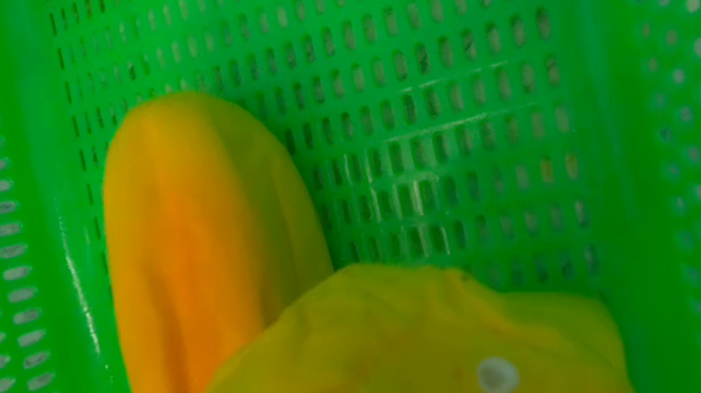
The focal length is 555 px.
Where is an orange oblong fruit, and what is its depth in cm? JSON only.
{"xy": [204, 230], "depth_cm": 12.9}
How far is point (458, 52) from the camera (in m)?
0.15
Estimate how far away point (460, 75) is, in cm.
15.2
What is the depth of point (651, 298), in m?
0.14
